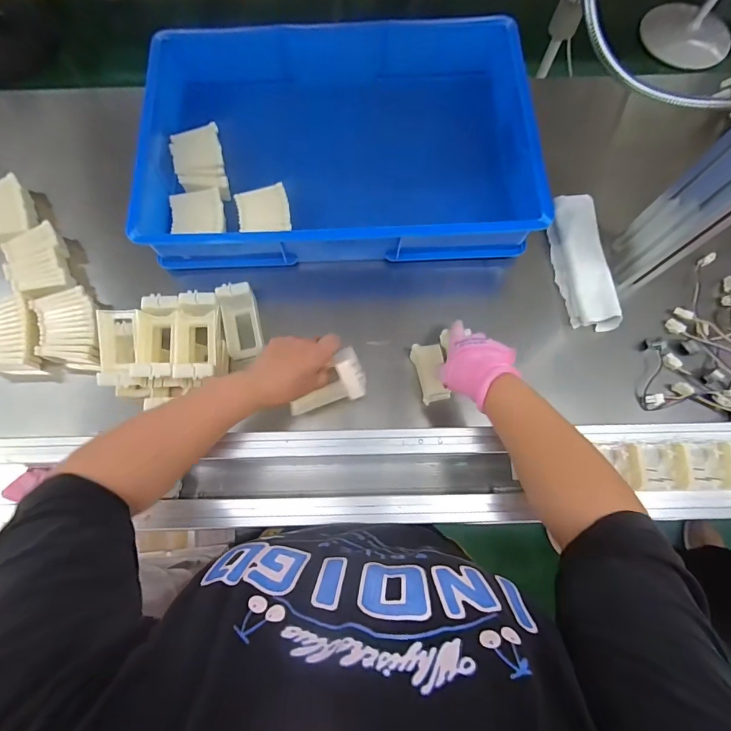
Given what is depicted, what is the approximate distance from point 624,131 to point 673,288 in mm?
704

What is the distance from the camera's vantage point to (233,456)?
1.436 feet

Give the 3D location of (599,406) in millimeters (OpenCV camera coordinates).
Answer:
(389, 70, 687)

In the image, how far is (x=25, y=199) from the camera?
0.665 meters

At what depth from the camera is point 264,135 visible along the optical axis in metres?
0.713

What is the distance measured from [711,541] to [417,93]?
1.490 m

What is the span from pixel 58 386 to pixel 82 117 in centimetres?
115.2

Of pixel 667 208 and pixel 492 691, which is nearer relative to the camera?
pixel 492 691

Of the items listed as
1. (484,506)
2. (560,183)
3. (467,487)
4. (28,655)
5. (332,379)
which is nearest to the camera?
(28,655)

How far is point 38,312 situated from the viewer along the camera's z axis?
58.5 centimetres

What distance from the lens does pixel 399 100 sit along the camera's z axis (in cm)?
71.6

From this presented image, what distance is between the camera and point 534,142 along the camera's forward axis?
62.2 centimetres

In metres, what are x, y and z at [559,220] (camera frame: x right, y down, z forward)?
(0.313, -0.234, 0.669)

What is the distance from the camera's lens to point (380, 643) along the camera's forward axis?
0.235 meters

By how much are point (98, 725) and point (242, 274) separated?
59.0 centimetres

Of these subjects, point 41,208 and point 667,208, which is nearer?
point 667,208

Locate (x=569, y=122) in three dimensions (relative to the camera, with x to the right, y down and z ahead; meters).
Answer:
(0.529, -0.632, 1.085)

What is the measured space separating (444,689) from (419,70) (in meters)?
0.851

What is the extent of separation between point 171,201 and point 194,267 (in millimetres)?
113

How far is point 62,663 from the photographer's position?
184mm

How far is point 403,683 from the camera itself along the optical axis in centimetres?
21.6

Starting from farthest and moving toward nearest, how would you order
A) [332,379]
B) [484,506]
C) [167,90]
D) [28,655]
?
[167,90] → [332,379] → [484,506] → [28,655]

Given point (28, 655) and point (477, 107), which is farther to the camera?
point (477, 107)
